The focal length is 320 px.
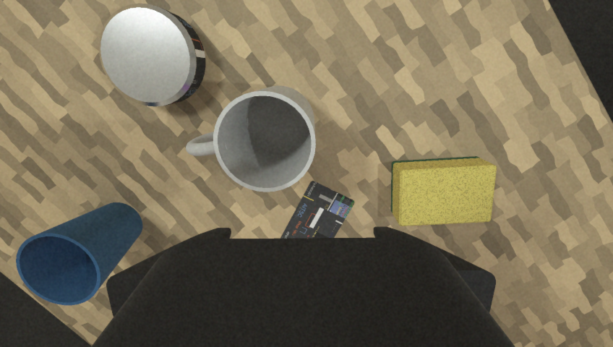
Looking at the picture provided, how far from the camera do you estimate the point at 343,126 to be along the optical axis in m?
0.326

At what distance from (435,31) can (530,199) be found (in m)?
0.208

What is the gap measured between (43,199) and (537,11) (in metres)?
0.538

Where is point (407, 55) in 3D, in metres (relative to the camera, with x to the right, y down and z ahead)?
(0.096, -0.113, 0.304)

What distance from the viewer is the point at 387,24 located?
0.297m

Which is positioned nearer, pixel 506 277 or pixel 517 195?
pixel 517 195

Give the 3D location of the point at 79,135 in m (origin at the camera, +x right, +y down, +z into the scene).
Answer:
(-0.237, -0.040, 0.333)

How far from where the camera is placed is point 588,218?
351 mm

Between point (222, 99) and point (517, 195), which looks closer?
point (222, 99)

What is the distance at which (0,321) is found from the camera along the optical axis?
1296 mm

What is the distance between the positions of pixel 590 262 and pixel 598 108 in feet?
0.585

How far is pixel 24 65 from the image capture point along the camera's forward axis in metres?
0.313

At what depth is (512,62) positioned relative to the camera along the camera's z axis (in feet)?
1.000

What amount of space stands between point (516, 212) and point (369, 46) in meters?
0.241

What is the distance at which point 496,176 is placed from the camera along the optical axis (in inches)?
13.33

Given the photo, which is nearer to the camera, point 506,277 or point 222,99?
point 222,99

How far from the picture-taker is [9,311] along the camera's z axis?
128.1cm

